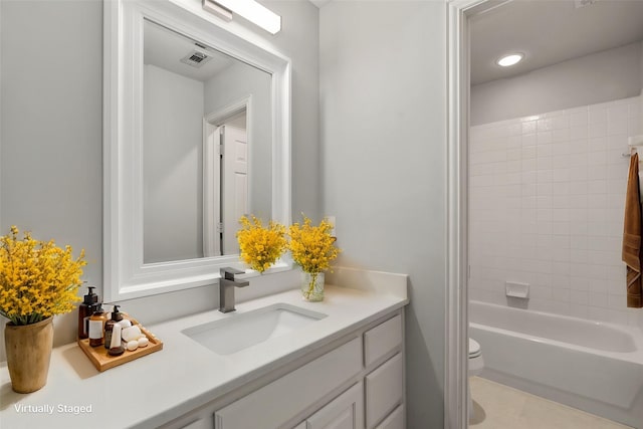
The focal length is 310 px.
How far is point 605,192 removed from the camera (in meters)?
2.29

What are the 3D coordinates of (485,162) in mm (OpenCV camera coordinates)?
(1568, -499, 2912)

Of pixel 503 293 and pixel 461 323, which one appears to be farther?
pixel 503 293

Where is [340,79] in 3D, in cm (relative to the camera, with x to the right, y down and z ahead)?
(10, -75, 170)

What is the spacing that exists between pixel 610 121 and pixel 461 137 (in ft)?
6.13

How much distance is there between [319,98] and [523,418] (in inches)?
89.7

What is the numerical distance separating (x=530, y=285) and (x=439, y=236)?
1892 millimetres

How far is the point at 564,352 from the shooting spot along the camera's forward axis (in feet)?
6.42

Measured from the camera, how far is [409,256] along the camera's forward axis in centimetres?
143

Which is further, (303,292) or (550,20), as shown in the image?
(550,20)

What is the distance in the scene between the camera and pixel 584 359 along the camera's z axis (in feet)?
6.19

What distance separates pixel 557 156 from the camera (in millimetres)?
2514

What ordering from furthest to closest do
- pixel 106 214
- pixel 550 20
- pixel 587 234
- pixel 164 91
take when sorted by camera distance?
pixel 587 234 > pixel 550 20 > pixel 164 91 > pixel 106 214

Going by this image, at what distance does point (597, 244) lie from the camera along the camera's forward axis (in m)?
2.33

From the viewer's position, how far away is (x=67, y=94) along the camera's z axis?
36.0 inches

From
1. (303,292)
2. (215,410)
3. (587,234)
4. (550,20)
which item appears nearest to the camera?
(215,410)

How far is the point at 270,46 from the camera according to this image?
1513 millimetres

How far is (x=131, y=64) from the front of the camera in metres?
1.06

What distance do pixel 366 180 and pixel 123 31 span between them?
1.15 metres

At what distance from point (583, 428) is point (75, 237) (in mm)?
2674

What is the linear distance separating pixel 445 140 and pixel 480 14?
1.79ft

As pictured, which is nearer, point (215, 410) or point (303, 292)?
point (215, 410)

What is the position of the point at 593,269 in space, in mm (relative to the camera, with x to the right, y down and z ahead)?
(2086, 424, 2342)
